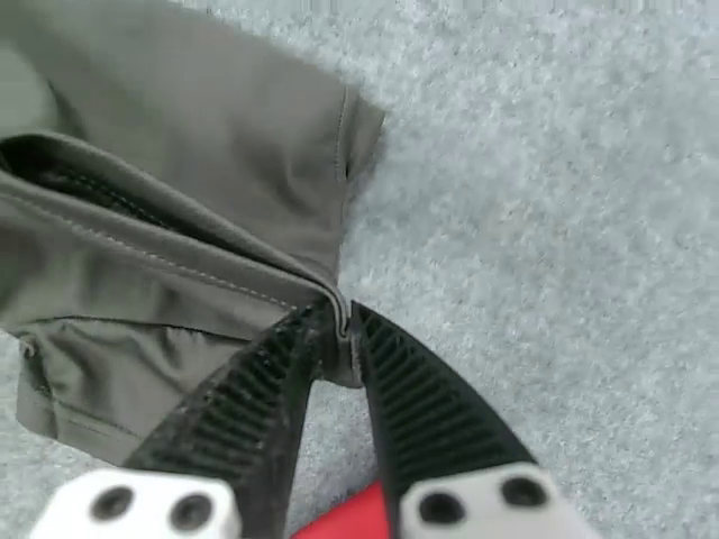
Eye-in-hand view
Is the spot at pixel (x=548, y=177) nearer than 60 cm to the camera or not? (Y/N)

Y

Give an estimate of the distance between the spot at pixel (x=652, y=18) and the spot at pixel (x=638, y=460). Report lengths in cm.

about 27.8 cm

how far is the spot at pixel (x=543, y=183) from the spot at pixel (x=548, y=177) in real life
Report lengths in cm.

about 0.5 cm

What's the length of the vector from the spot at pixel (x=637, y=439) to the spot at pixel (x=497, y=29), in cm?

about 27.3 cm

